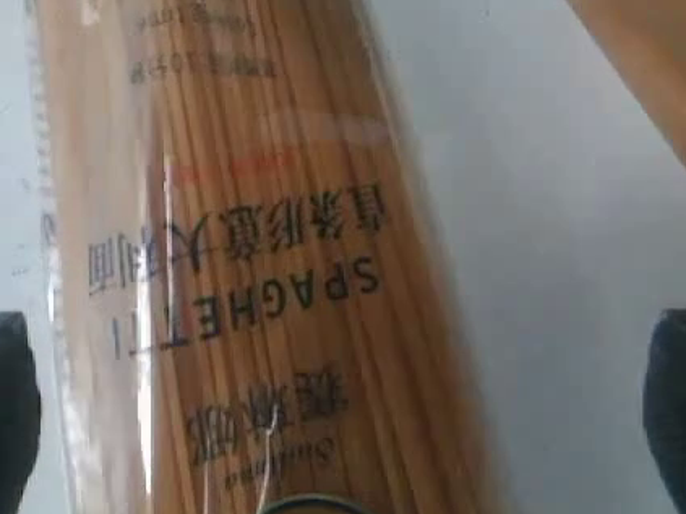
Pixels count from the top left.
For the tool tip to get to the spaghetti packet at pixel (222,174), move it 0.02 metres to the left, 0.01 metres up and 0.05 metres forward.
